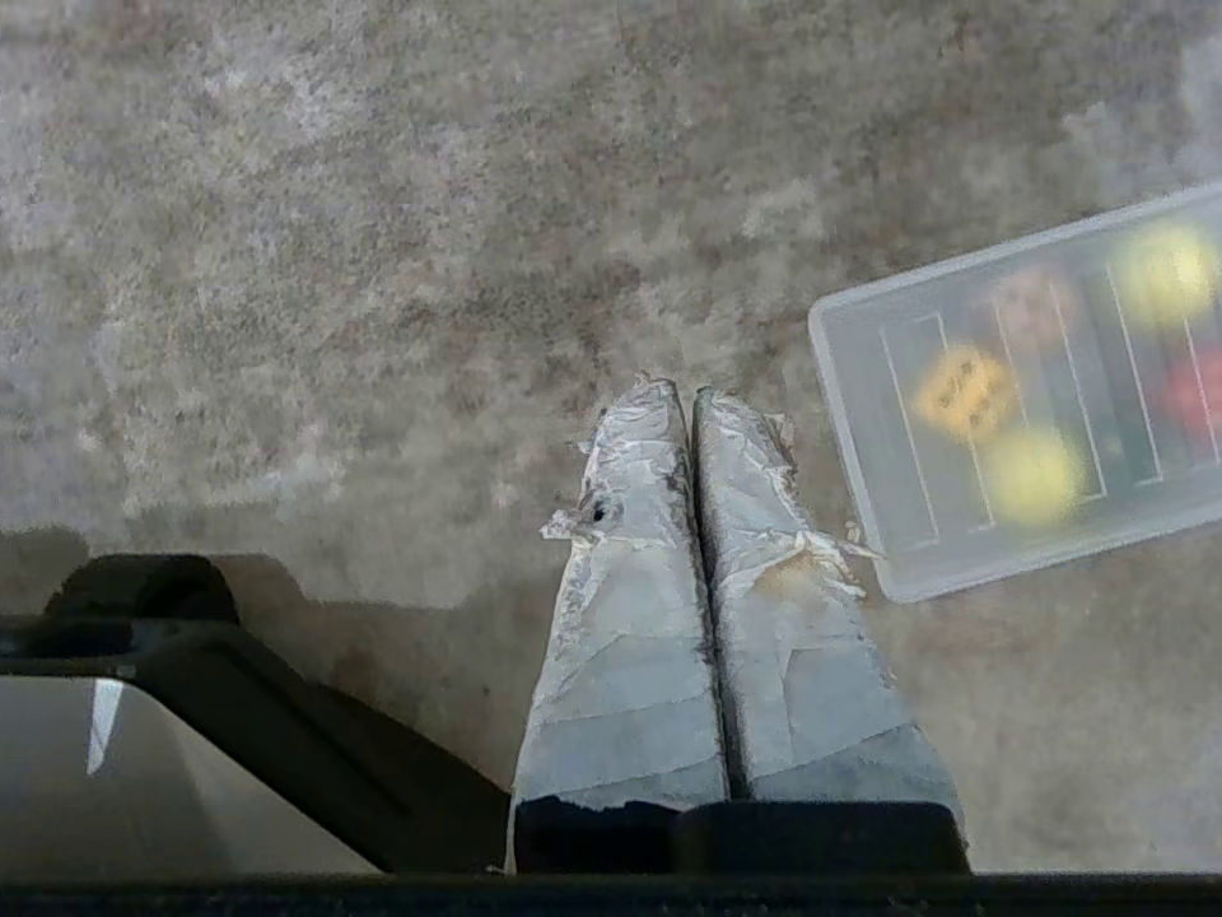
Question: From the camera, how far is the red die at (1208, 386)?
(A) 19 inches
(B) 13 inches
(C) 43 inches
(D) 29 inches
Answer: A

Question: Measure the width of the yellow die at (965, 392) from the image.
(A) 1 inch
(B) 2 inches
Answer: B

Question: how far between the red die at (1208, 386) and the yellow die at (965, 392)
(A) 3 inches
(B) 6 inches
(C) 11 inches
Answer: B

